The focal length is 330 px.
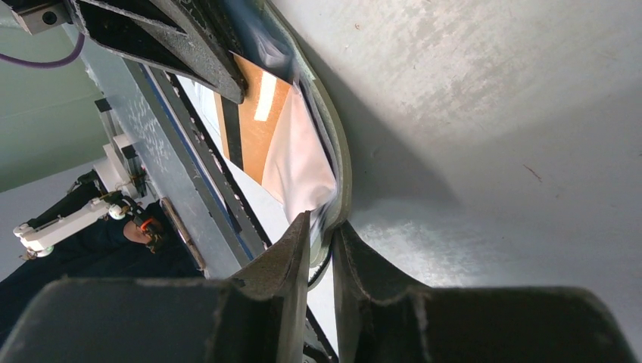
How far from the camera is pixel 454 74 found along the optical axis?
0.297 feet

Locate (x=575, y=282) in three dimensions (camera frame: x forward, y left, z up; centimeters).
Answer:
(9.0, -7.0, -2.8)

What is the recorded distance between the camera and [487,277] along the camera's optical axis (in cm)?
11.3

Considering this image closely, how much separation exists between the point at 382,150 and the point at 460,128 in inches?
1.37

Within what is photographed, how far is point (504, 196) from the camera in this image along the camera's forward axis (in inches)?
3.73

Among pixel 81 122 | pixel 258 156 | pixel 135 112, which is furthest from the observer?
pixel 81 122

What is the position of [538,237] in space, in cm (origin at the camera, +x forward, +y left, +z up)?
(9.2, -6.1, -1.6)

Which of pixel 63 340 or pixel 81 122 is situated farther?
pixel 81 122

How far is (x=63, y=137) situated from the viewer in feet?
5.22

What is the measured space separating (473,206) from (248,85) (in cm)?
11.3

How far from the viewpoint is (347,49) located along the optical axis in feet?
0.38

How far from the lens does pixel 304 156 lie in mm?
152

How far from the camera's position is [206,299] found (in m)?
0.03

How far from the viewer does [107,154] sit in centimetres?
94.3

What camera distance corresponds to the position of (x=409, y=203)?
0.13 meters

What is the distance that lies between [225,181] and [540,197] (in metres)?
0.26

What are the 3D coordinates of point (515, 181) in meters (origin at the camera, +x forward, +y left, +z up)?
(0.090, -0.053, 0.000)

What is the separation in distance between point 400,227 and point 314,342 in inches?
8.44

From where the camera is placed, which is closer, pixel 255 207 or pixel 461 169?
pixel 461 169

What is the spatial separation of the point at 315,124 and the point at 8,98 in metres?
1.64

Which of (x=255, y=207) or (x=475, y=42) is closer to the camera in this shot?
(x=475, y=42)

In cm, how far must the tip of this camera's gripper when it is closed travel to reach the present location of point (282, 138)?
4.4

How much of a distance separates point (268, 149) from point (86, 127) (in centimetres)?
187.0

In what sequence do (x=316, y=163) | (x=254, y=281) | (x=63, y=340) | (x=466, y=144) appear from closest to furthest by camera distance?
(x=63, y=340) < (x=254, y=281) < (x=466, y=144) < (x=316, y=163)

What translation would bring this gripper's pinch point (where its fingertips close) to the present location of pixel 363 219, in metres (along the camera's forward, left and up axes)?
(0.008, -0.020, -0.001)

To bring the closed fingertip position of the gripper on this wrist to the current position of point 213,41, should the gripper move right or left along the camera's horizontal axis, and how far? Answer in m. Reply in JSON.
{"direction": "left", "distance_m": 0.046}

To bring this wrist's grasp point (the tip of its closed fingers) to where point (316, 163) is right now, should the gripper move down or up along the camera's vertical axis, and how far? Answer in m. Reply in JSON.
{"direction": "up", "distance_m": 0.025}
